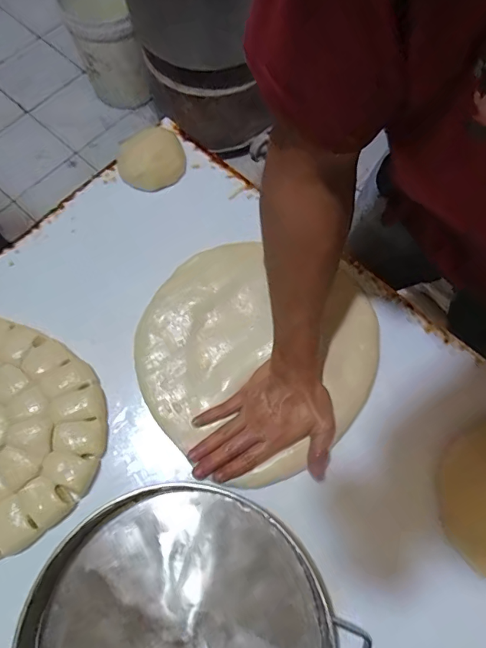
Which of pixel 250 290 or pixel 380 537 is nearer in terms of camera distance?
pixel 380 537

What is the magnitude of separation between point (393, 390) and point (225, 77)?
1232mm

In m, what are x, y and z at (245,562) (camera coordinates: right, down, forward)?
(0.003, 0.280, 0.517)

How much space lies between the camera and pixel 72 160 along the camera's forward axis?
1.69m

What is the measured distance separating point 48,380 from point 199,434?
8.13 inches

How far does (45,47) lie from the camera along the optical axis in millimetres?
1956

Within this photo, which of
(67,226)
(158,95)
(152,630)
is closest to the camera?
(152,630)

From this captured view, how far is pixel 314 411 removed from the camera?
0.52 metres

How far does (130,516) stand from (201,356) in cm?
21.1

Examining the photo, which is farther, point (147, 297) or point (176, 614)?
point (147, 297)

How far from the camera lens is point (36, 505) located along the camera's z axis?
515 mm

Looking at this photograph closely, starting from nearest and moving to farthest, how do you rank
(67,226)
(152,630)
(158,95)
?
(152,630) < (67,226) < (158,95)

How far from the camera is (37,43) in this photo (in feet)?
6.31

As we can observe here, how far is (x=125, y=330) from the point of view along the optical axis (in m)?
0.65

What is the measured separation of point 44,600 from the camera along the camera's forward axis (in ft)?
1.62

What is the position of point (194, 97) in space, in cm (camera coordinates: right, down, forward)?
(-15.5, -73.2, 142.3)

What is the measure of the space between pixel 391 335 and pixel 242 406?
0.736ft

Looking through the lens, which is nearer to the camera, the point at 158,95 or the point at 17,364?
the point at 17,364

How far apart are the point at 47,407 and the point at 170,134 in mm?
457

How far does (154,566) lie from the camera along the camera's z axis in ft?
1.69

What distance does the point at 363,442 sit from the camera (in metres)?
0.56

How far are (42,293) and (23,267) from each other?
0.05m

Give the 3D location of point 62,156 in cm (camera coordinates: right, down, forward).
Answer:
(-68.0, -62.9, 165.7)
